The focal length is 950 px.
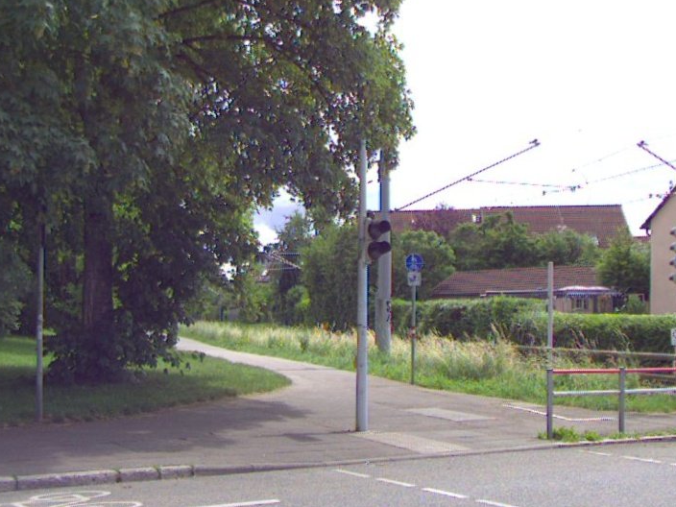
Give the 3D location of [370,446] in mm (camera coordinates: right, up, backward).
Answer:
(367, -2253, -11586)

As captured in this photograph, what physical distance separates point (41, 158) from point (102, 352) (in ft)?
24.1

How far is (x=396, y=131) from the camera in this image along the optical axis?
17.1 m

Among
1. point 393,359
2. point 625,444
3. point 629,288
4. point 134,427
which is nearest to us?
point 134,427

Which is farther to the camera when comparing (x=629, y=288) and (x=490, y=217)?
(x=490, y=217)

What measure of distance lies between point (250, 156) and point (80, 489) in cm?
652

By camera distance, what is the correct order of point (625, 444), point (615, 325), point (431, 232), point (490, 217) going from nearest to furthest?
point (625, 444) < point (615, 325) < point (431, 232) < point (490, 217)

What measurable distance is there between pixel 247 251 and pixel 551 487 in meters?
8.63

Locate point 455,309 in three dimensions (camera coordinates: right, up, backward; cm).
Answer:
(582, -282, -5002)

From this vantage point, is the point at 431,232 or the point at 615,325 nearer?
the point at 615,325

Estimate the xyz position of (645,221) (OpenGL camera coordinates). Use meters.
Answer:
(16.33, 1.53, -55.08)

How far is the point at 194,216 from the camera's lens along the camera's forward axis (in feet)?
54.5

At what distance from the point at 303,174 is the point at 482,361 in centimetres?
870

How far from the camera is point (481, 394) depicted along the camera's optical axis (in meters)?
19.0

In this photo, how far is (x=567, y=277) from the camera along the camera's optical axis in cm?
5841

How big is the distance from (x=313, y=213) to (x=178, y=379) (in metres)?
3.82

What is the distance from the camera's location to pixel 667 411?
17.4 metres

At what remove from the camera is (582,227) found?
256 ft

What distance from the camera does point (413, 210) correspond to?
77.1 metres

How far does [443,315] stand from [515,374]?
30.6 m

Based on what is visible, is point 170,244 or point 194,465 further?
point 170,244

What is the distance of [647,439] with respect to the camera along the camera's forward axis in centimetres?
1371

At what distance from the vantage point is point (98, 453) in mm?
9651
